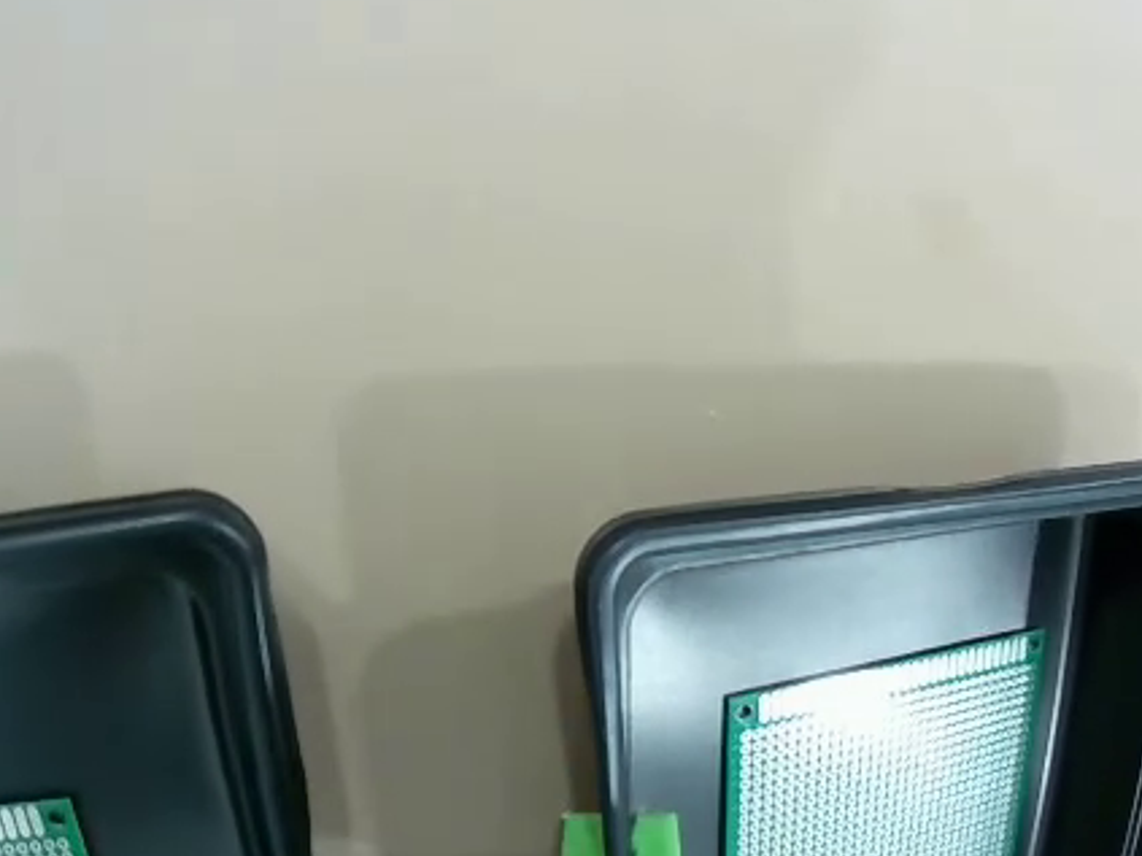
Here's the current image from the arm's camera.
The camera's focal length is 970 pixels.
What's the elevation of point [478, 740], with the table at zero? 0 millimeters
